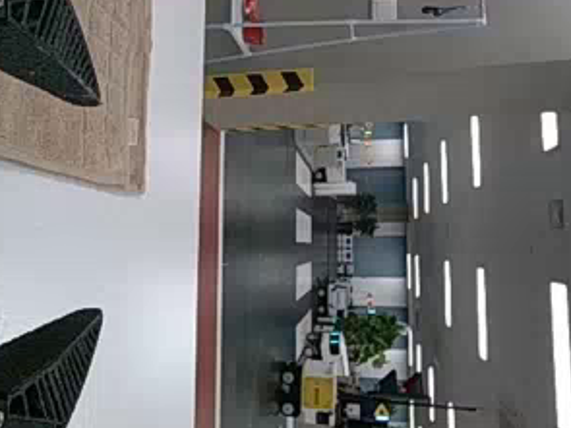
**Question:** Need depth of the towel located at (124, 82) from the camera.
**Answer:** Looks like 0.41 m.

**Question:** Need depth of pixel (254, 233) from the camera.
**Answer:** Looks like 4.21 m.

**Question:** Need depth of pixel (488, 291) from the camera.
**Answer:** Looks like 5.85 m.

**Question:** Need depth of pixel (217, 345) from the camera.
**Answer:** Looks like 3.09 m.

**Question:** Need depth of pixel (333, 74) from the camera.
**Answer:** Looks like 2.17 m.

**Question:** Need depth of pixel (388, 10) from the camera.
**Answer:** Looks like 2.13 m.

